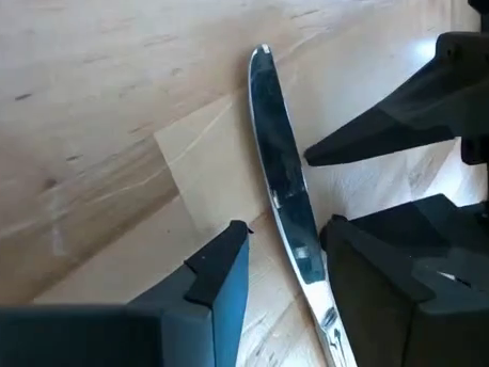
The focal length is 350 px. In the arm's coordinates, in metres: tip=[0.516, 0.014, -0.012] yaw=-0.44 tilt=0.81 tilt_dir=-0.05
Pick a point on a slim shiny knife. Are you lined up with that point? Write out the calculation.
Slim shiny knife: at (280, 157)
Going straight down, the gripper lands at: (256, 231)
Error right in the image ≈ 0.010 m
Error up in the image ≈ 0.026 m
Image right, in the arm's axes = (cos(yaw), sin(yaw)) = (cos(-0.44), sin(-0.44)) = (0.905, -0.426)
Image up, in the arm's axes = (-sin(yaw), cos(yaw)) = (0.426, 0.905)
Move = error right × image right + error up × image up = 0.010 × (0.905, -0.426) + 0.026 × (0.426, 0.905) = (0.020, 0.019) m
New position = tip + move = (0.516, 0.014) + (0.020, 0.019) = (0.536, 0.033) m
Distance to move = √(0.020² + 0.019²) = 0.028 m
Lined up (within 0.02 m)? 0.028 ≥ 0.02, so no
